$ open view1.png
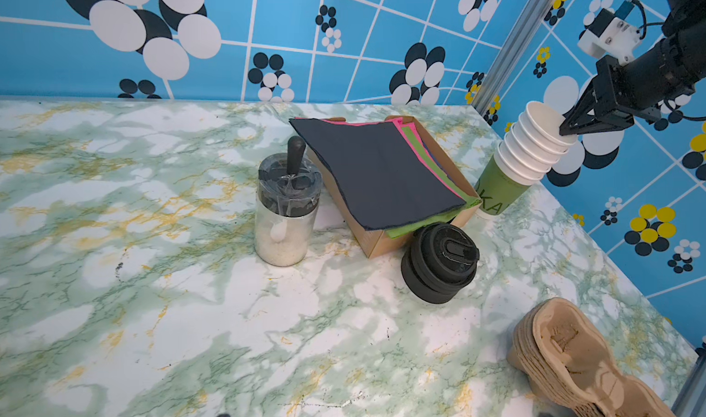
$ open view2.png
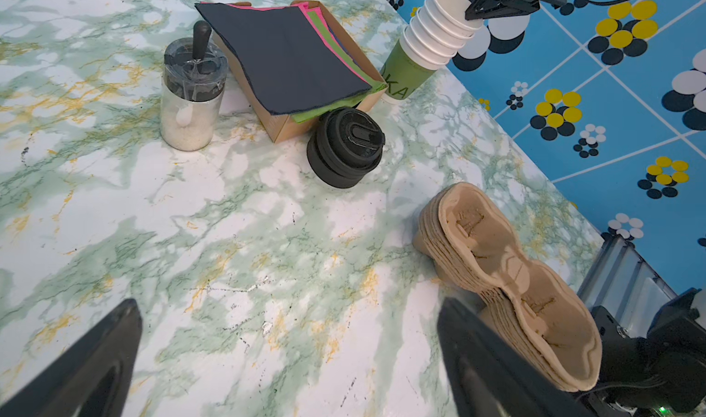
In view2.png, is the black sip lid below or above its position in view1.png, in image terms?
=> Above.
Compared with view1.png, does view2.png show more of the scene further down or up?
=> Down.
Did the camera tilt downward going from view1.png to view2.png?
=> Yes.
